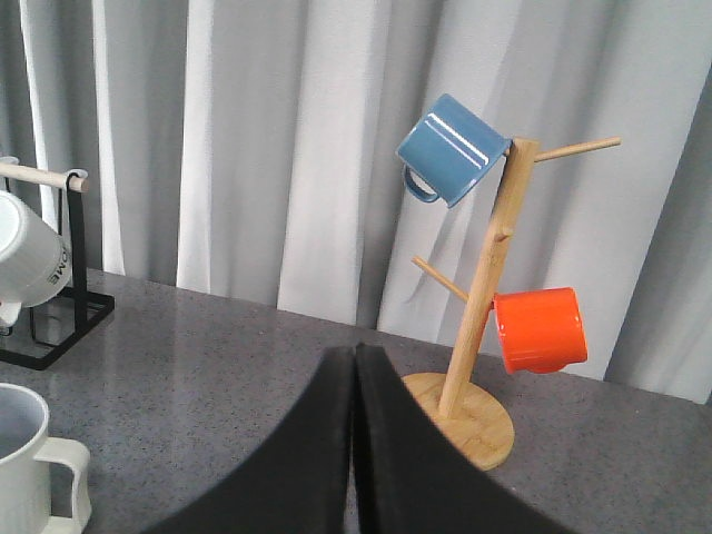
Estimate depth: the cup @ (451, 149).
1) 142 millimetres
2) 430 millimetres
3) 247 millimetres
2) 430 millimetres
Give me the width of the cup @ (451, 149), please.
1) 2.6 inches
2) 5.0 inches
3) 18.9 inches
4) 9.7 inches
1) 2.6 inches
